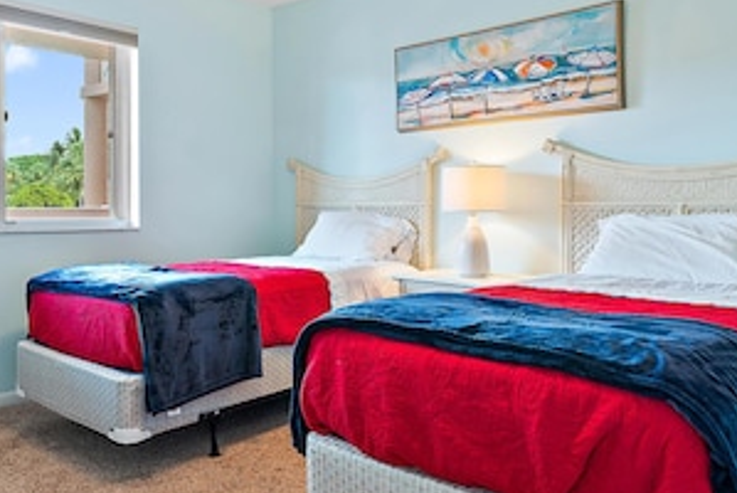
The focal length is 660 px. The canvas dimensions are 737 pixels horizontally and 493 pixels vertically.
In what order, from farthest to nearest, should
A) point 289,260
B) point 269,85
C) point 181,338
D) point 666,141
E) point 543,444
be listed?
point 269,85 > point 289,260 > point 666,141 > point 181,338 > point 543,444

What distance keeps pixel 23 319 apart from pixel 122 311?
4.05 ft

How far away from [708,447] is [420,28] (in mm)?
3160

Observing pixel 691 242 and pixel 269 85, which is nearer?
pixel 691 242

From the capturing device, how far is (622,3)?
324 centimetres

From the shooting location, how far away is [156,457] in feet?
8.78

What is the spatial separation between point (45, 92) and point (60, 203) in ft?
2.15

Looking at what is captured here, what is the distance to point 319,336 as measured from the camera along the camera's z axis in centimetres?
192

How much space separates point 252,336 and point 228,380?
22 cm

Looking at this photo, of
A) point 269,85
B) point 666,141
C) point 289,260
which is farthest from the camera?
point 269,85

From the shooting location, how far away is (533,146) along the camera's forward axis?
11.7 ft

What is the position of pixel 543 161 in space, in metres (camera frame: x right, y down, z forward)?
(0.88, -0.45, 3.54)

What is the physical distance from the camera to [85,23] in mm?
3572

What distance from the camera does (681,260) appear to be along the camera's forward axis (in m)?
2.79

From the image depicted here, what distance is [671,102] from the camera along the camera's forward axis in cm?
316

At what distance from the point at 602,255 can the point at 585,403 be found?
67.4 inches

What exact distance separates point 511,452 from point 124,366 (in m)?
1.62

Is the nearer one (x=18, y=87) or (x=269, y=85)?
(x=18, y=87)

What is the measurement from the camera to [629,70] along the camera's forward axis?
3.25m

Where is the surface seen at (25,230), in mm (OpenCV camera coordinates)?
(-1865, -88, 3359)

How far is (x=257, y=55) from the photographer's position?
15.2 ft

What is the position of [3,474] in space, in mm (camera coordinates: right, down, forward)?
(-1432, 888, 2439)

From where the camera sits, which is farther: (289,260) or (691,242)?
(289,260)
